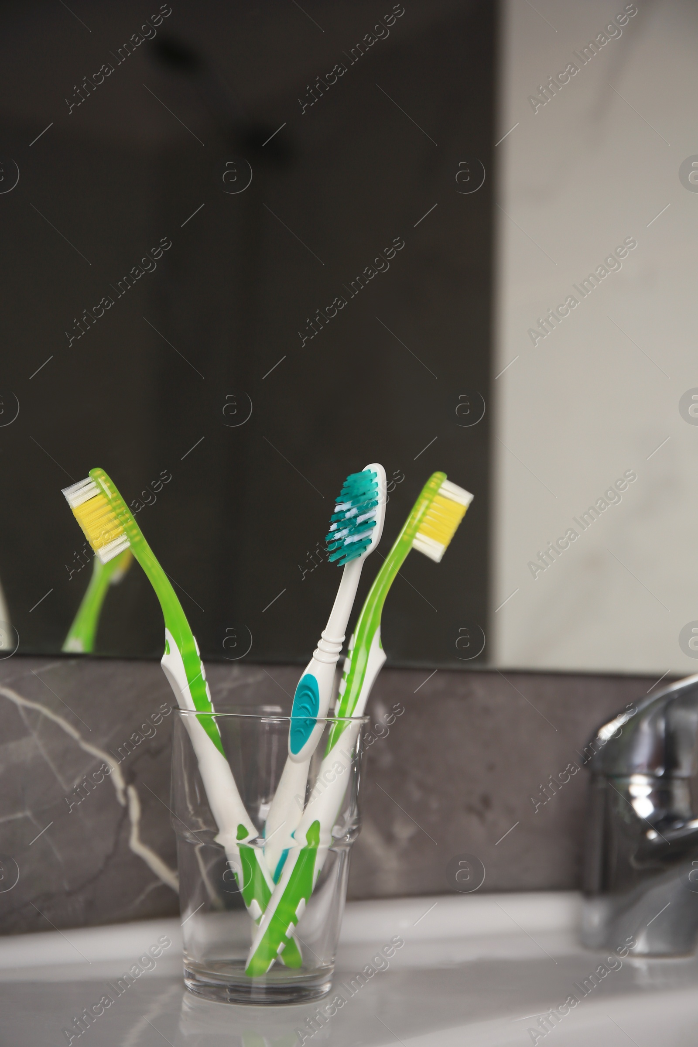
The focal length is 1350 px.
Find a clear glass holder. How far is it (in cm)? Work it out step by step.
Location: (226, 872)
Endpoints: (255, 1002), (258, 707)
Size in pixels = √((258 − 255)² + (1002 − 707)²) = 295 px
Physical size ≈ 10.1 cm
Distance = focal length × physical size / size in pixels = 1350 × 10.1 / 295 = 46.2 cm
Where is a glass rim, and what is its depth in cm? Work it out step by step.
Location: (276, 716)
Endpoints: (174, 710), (368, 720)
Size in pixels = √((368 − 174)² + (720 − 710)²) = 194 px
Physical size ≈ 6.6 cm
Distance = focal length × physical size / size in pixels = 1350 × 6.6 / 194 = 45.9 cm
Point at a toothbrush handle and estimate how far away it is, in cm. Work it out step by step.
Location: (306, 723)
Endpoints: (274, 877), (353, 562)
Size in pixels = √((353 − 274)² + (877 − 562)²) = 325 px
Physical size ≈ 11.0 cm
Distance = focal length × physical size / size in pixels = 1350 × 11.0 / 325 = 45.7 cm
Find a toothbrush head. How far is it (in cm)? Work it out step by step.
Location: (358, 516)
Endpoints: (340, 566), (376, 462)
Size in pixels = √((376 − 340)² + (566 − 462)²) = 110 px
Physical size ≈ 3.9 cm
Distance = focal length × physical size / size in pixels = 1350 × 3.9 / 110 = 47.9 cm
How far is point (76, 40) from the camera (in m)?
0.537
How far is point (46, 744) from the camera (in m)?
0.499
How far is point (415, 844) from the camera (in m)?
0.594
